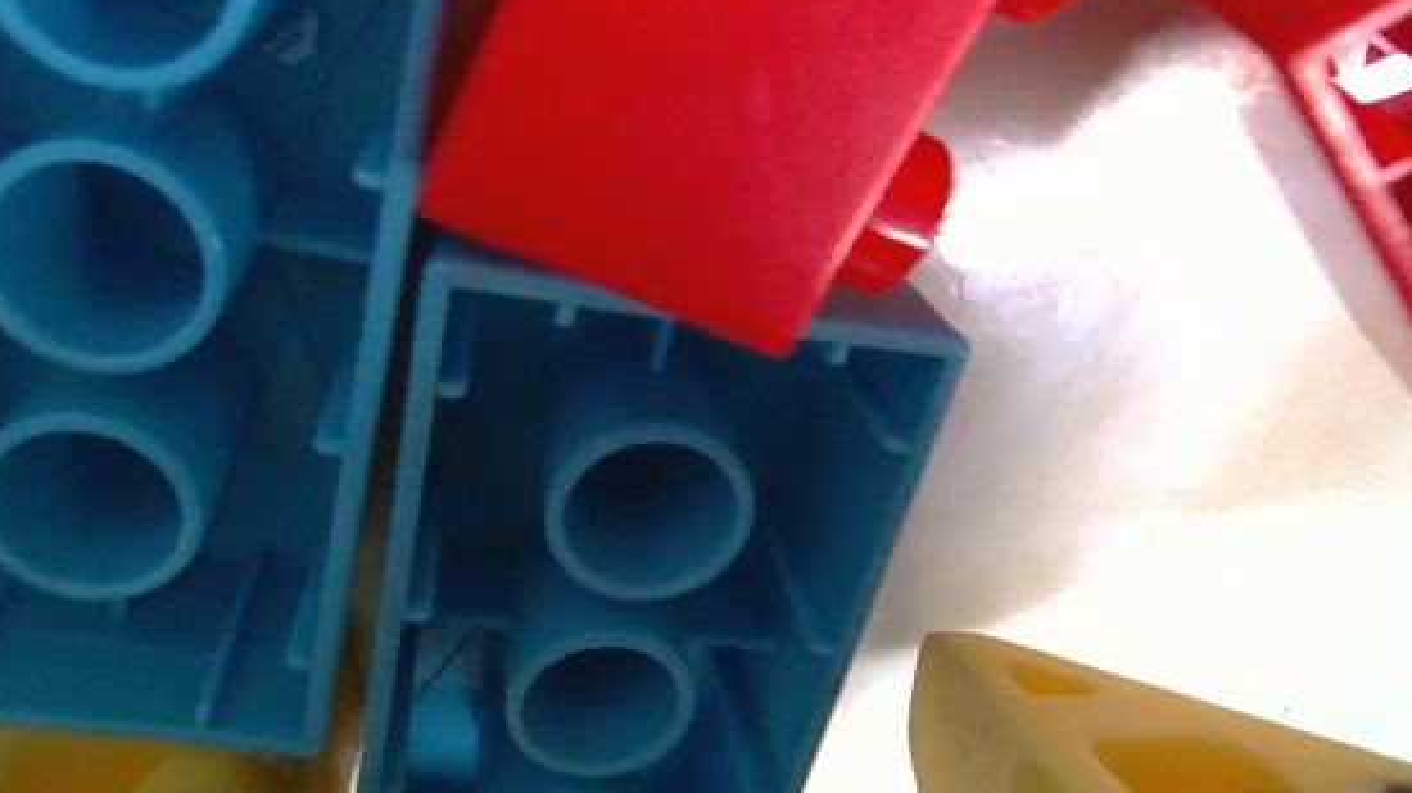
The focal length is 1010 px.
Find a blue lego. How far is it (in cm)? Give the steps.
Location: (650, 511)
Endpoints: (384, 577), (859, 629)
Apparent span = sqrt((859 - 384)^2 + (629 - 577)^2) = 478 px
Physical span ≈ 3.1 cm
Distance = focal length * physical span / apparent span = 1010 * 3.1 / 478 = 6.6 cm
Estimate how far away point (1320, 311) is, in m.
0.090
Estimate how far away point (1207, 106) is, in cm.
8.1
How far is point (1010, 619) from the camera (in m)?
0.101
